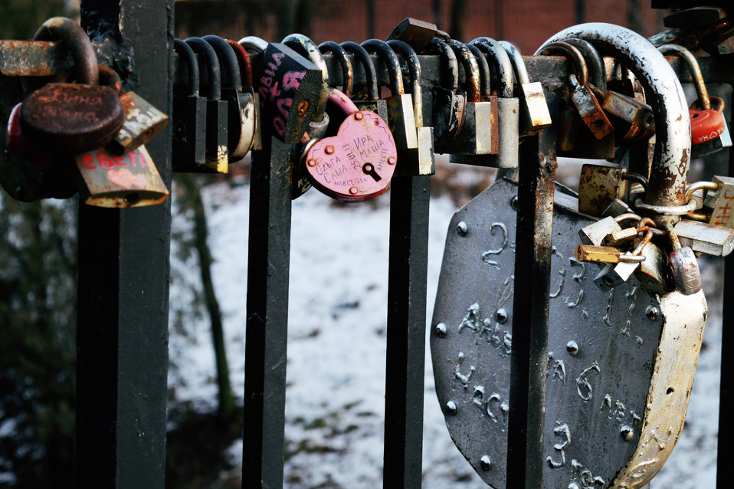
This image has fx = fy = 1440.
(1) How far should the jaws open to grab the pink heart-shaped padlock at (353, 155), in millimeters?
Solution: approx. 67 mm
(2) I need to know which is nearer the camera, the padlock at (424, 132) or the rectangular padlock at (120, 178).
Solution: the rectangular padlock
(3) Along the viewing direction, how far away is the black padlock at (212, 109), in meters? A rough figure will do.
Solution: approx. 1.01 m
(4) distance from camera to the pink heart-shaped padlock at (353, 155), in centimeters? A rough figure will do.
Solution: approx. 105 cm
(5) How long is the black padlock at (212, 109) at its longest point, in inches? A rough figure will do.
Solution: approx. 4 in
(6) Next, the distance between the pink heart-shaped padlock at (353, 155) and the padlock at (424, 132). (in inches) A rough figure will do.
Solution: approx. 3 in
